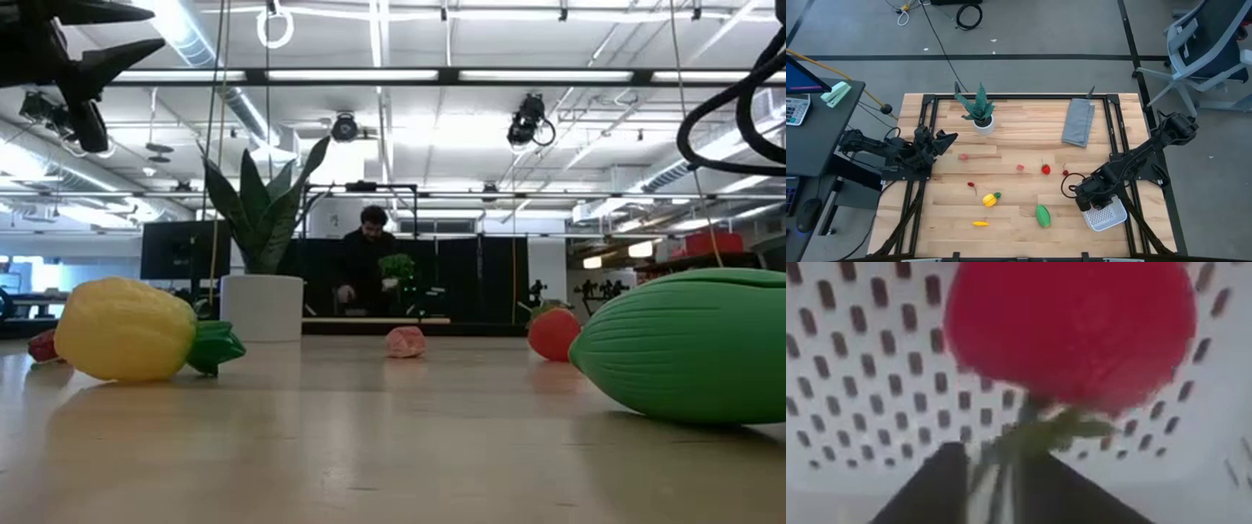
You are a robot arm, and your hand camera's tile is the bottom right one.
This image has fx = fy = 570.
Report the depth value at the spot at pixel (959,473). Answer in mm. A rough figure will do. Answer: It's about 89 millimetres away.
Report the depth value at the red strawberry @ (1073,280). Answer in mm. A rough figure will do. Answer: It's about 107 millimetres away.
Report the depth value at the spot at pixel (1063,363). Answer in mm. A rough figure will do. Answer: It's about 112 millimetres away.
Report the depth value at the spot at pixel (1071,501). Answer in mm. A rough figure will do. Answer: It's about 81 millimetres away.
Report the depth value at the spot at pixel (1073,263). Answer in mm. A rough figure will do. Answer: It's about 107 millimetres away.
